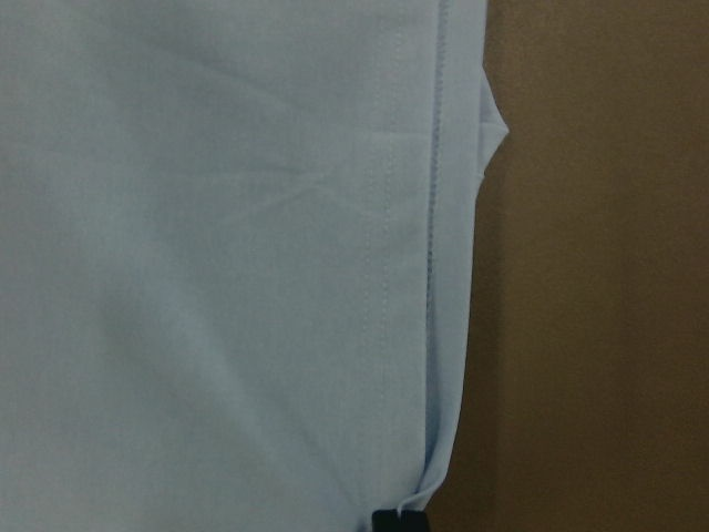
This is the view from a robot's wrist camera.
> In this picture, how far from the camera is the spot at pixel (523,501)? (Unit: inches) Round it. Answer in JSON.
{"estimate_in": 7}
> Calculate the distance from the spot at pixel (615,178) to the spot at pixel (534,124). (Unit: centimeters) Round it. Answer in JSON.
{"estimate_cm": 3}
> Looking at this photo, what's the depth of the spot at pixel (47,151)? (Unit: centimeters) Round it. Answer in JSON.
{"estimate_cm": 17}
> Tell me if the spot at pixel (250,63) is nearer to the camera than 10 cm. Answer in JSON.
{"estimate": false}
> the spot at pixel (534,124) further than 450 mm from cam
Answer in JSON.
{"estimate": false}
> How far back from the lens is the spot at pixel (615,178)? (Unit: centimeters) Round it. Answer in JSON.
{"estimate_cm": 18}
